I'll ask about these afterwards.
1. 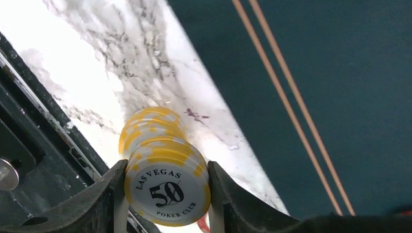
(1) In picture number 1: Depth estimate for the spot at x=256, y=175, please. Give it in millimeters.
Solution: 191
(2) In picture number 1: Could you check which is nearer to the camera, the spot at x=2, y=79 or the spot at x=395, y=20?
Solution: spot at x=395, y=20
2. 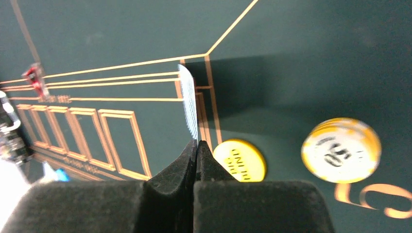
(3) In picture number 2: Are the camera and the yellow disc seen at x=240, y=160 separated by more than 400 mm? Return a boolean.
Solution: False
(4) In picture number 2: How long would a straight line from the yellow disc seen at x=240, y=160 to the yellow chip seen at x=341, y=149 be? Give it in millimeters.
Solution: 83
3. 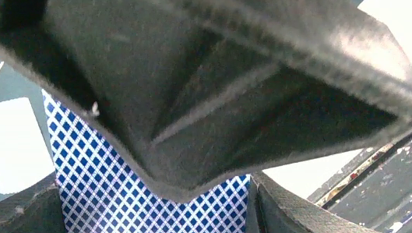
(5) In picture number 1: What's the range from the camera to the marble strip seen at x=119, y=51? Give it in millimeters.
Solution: 162
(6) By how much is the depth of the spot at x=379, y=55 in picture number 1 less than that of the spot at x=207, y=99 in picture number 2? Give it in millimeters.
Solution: 38
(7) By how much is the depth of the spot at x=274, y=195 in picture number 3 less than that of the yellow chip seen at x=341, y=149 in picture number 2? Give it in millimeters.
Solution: 37
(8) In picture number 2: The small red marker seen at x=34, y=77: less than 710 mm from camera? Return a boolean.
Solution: True
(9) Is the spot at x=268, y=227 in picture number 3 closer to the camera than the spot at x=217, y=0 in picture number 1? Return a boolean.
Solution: True
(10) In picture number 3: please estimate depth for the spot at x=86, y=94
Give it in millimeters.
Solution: 65
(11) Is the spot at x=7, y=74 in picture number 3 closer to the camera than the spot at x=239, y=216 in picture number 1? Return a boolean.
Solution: False
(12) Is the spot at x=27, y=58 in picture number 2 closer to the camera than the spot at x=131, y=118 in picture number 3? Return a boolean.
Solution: False
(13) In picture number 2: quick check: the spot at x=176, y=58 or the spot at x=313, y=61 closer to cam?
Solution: spot at x=313, y=61
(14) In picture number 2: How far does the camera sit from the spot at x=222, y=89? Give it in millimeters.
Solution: 183
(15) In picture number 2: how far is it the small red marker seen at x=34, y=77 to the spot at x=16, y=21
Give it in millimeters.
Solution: 97
